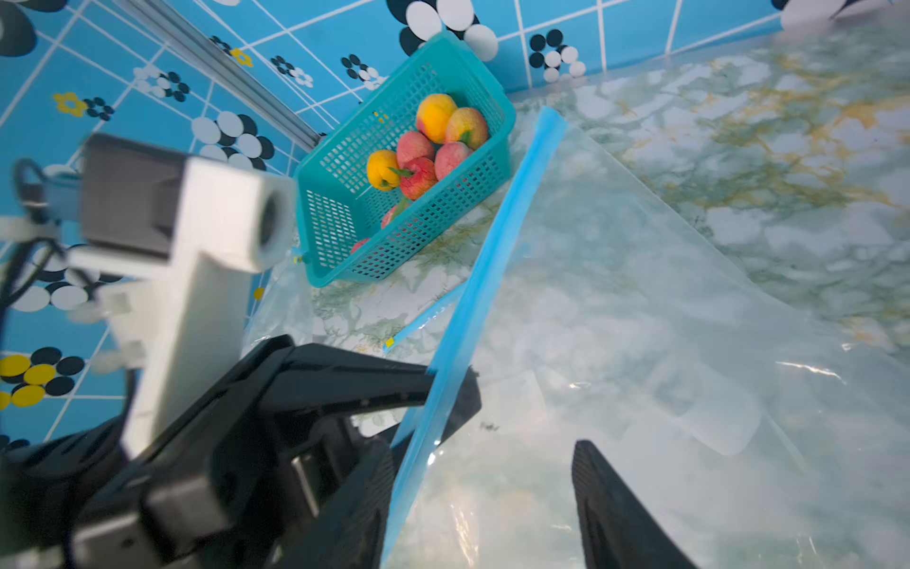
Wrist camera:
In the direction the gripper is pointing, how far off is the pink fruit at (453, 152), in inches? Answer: 16.5
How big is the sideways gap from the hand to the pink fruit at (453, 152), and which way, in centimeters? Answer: 3.2 left
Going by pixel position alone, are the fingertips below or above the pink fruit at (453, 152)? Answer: below
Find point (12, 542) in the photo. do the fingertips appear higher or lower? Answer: higher
